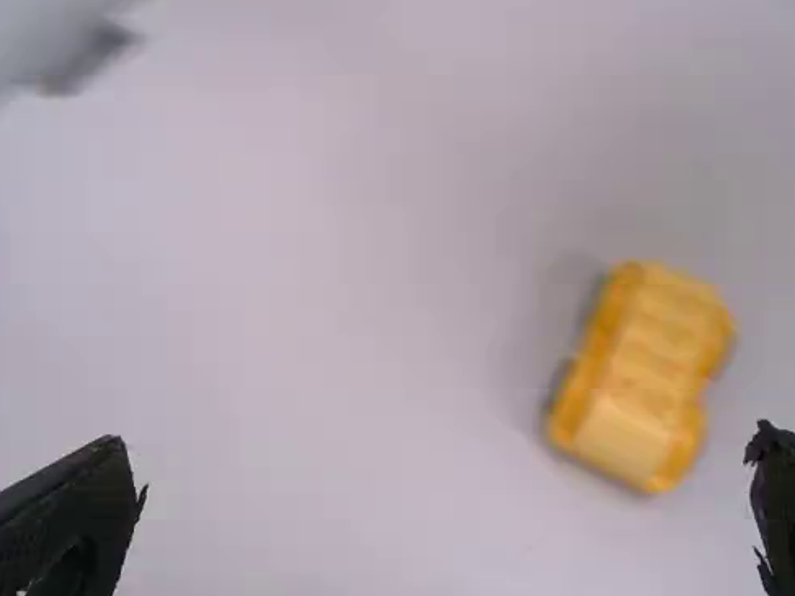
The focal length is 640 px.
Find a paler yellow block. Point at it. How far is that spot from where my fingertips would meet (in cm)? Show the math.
Where the fingertips would meet: pixel (445, 469), depth: about 9.5 cm
Paler yellow block: pixel (626, 412), depth: about 25.5 cm
Ahead = object depth - fingertip depth = 25.5 - 9.5 = 16.0 cm
Right of the fingertips: about 7.3 cm
Down from the fingertips: about 3.6 cm
Distance = sqrt(ahead^2 + right^2 + down^2) = sqrt(16.0^2 + 7.3^2 + 3.6^2) = 18.0 cm
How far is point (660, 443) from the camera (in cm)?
25.2
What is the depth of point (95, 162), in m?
0.357
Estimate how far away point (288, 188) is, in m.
0.353
